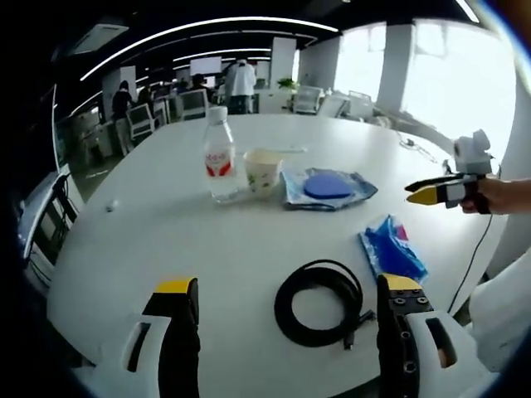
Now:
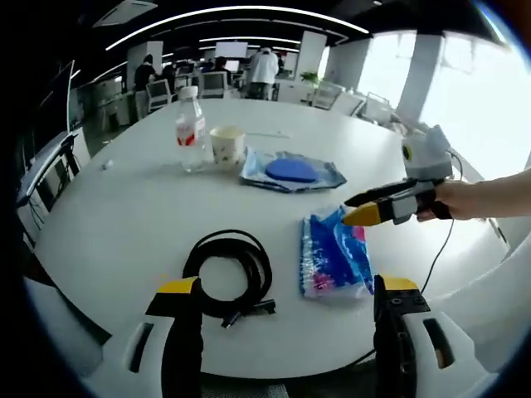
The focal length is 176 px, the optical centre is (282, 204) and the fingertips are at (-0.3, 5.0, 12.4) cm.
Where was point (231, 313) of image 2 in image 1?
[347, 337]
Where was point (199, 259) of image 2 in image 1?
[288, 295]
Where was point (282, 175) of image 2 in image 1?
[323, 193]
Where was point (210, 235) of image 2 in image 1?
[297, 272]
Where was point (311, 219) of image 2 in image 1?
[367, 232]
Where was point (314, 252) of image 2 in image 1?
[381, 261]
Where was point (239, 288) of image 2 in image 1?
[337, 315]
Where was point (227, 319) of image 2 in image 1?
[347, 341]
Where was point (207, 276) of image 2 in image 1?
[300, 311]
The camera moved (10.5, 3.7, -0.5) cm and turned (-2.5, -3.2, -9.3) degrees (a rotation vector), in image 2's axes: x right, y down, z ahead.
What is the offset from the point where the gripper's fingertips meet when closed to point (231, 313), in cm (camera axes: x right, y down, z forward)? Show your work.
Same point in image 1: (347, 337)
Lens distortion: too large to triangulate
Depth ≈ 14.9 cm
Right of the camera ≈ -5.3 cm
Down from the camera ≈ 11.1 cm
From the fingertips = (right, down, depth) − fingertips = (-5.3, 11.1, 14.9) − (-0.3, 5.0, 12.4) = (-5.0, 6.1, 2.5) cm
Between the fingers? no
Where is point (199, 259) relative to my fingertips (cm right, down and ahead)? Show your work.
Same point in image 1: (288, 295)
Lens distortion: too large to triangulate
Depth ≈ 20.0 cm
Right of the camera ≈ -10.6 cm
Down from the camera ≈ 7.0 cm
From the fingertips = (right, down, depth) − fingertips = (-10.6, 7.0, 20.0) − (-0.3, 5.0, 12.4) = (-10.3, 2.0, 7.6) cm
Between the fingers? no
